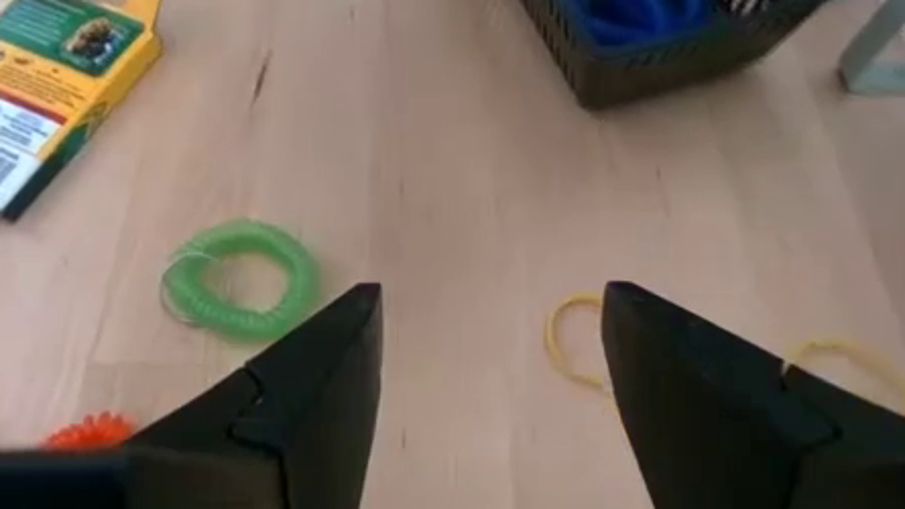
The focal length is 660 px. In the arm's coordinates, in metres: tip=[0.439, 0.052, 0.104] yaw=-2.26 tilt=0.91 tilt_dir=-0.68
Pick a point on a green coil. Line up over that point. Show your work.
Green coil: pixel (240, 237)
Where the gripper would land: (478, 452)
Offset right in the image ≈ -0.084 m
Offset up in the image ≈ 0.074 m
Image right, in the arm's axes = (cos(yaw), sin(yaw)) = (cos(-2.26), sin(-2.26)) = (-0.636, -0.772)
Image up, in the arm's axes = (-sin(yaw), cos(yaw)) = (0.772, -0.636)
Move = offset right · image right + offset up · image up = -0.084 · (-0.636, -0.772) + 0.074 · (0.772, -0.636) = (0.111, 0.018) m
Goal = tip + move = (0.439, 0.052) + (0.111, 0.018) = (0.550, 0.070) m
Distance to move = √(0.111² + 0.018²) = 0.112 m
Lined up to begin with (within 0.02 m)? 0.112 ≥ 0.02, so no
